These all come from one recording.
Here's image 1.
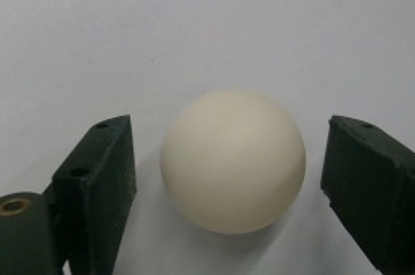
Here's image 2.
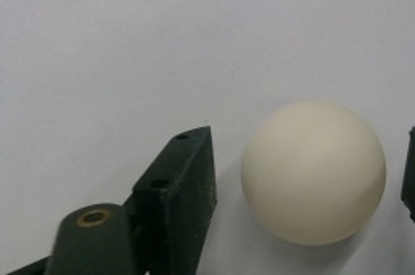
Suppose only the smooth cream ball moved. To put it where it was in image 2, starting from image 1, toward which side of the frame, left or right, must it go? right
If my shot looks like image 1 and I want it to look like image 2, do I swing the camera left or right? left
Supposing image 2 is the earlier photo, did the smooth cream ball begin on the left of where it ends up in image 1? no
